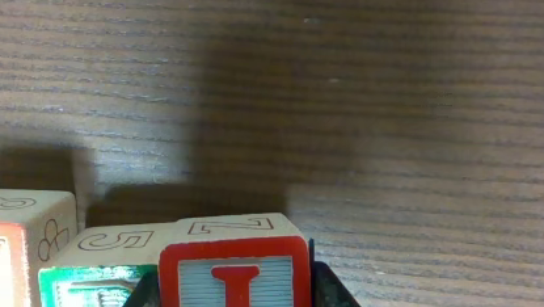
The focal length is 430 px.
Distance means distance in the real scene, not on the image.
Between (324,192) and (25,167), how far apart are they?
89mm

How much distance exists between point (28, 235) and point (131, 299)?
3.7 cm

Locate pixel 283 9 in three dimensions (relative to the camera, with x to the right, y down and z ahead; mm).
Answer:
(3, -39, 117)

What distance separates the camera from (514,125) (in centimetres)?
12.5

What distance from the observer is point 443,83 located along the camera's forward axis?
123mm

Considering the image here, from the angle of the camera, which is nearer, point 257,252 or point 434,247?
point 257,252

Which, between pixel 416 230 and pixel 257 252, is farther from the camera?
pixel 416 230

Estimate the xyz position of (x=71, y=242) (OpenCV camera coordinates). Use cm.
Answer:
(-5.4, 2.4, 10.8)

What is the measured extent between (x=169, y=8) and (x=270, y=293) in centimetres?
8.0

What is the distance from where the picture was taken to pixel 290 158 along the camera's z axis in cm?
12.4

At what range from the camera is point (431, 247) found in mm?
130

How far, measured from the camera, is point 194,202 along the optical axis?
0.124 m

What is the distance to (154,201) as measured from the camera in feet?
0.405

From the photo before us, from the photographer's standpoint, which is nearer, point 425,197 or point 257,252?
point 257,252

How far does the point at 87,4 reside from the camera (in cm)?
11.4

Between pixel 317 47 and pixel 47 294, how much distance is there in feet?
0.304

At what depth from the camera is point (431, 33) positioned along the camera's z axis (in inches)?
4.74

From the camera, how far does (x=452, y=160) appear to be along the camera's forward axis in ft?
0.413

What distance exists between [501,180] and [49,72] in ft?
0.436

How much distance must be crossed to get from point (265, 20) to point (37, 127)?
2.88 inches

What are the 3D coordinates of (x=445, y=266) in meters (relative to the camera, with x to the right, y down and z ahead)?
(0.050, 0.033, 0.131)
